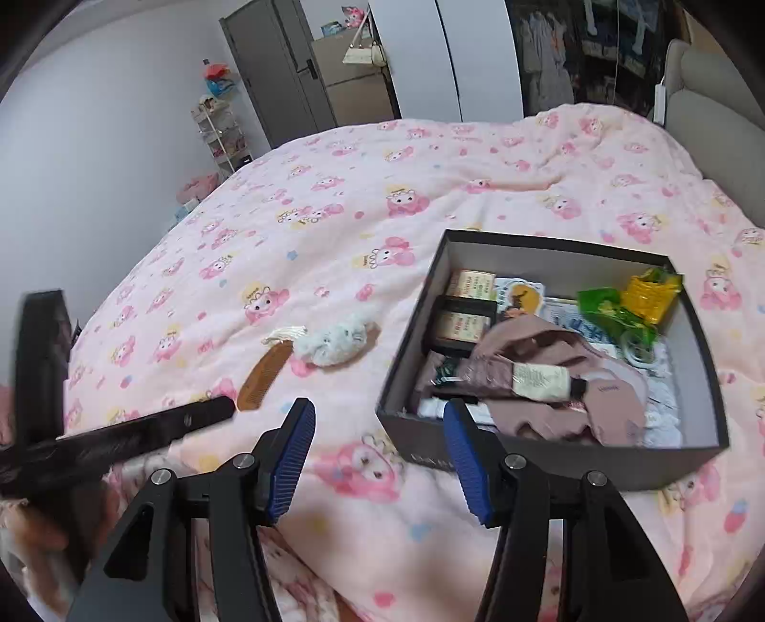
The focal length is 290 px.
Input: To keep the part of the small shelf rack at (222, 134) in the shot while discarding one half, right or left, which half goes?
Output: right
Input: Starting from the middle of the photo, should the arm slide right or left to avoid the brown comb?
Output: right
